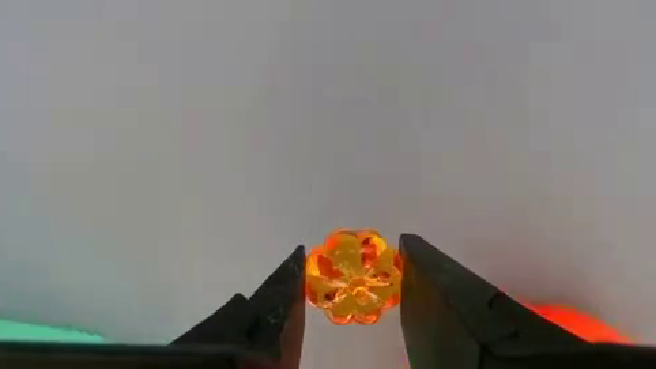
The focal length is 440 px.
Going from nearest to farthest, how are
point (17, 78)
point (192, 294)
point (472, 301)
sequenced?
point (472, 301), point (17, 78), point (192, 294)

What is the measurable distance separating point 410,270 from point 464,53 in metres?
0.103

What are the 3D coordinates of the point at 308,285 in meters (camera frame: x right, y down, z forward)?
(-0.004, 0.021, 0.091)

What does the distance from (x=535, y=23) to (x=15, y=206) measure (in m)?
0.212

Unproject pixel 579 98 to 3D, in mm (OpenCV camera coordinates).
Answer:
(93, -32, 172)

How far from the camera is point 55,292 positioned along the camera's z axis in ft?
0.609

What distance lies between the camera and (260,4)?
15.2 centimetres

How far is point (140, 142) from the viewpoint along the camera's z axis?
0.165 meters

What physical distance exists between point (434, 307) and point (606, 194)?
147 mm

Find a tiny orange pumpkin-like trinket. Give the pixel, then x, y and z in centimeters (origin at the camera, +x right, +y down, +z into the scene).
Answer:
(354,278), at (0.5, 2.0, 9.3)

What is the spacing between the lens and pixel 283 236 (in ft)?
0.601

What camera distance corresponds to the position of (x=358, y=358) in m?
0.208

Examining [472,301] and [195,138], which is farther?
[195,138]

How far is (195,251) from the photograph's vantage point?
18.3 cm

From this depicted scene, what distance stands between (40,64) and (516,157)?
7.23 inches

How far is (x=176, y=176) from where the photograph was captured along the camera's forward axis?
0.171 meters

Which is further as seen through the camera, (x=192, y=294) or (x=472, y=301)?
(x=192, y=294)

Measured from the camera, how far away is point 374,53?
0.160 metres
